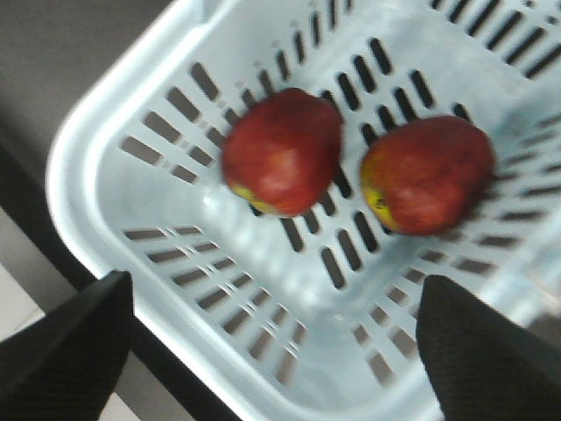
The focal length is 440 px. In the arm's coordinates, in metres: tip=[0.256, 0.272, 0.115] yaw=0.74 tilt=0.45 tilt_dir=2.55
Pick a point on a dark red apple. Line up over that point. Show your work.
Dark red apple: at (281, 153)
Spot straight below the gripper: (307, 255)
Offset right in the image ≈ -0.014 m
Offset up in the image ≈ 0.065 m
Image right, in the arm's axes = (cos(yaw), sin(yaw)) = (cos(0.74), sin(0.74)) = (0.738, 0.674)
Image up, in the arm's axes = (-sin(yaw), cos(yaw)) = (-0.674, 0.738)
Move = offset right × image right + offset up × image up = -0.014 × (0.738, 0.674) + 0.065 × (-0.674, 0.738) = (-0.054, 0.039) m
Target = tip + move = (0.256, 0.272) + (-0.054, 0.039) = (0.202, 0.311) m
Length of the move = √((-0.054)² + 0.039²) = 0.067 m
Lined up to begin with (within 0.02 m)? 0.067 ≥ 0.02, so no
